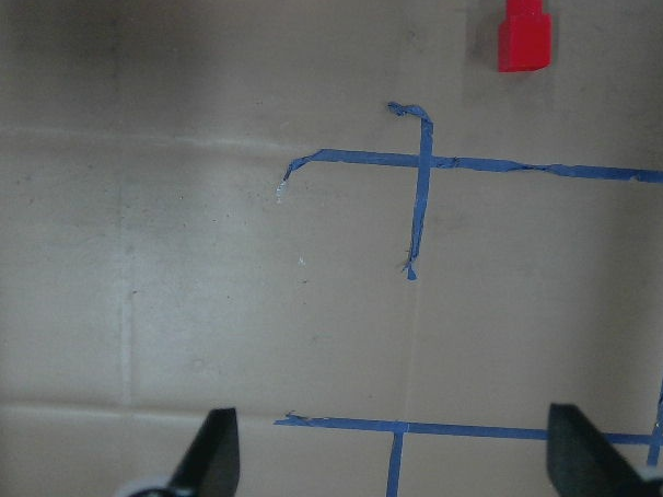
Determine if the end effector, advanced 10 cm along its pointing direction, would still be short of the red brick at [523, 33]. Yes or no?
Yes.
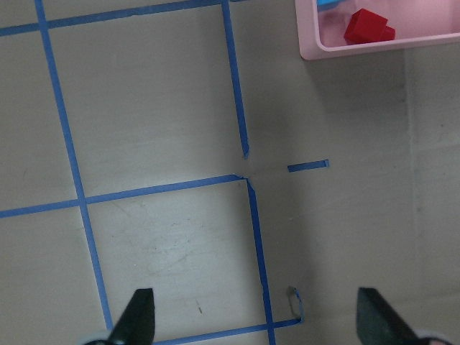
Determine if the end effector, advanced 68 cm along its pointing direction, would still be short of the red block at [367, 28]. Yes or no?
No.
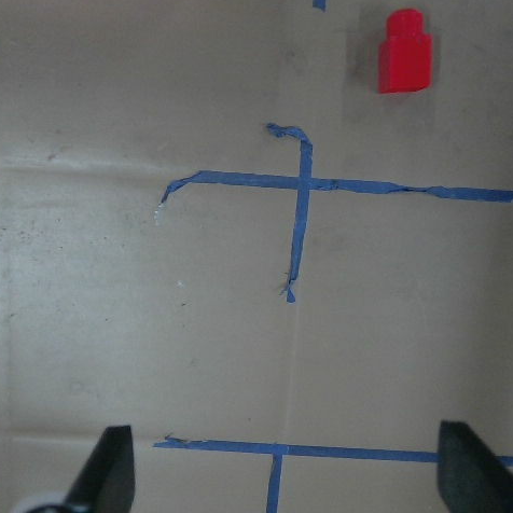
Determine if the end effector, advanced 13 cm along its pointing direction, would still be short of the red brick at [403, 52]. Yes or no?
Yes.
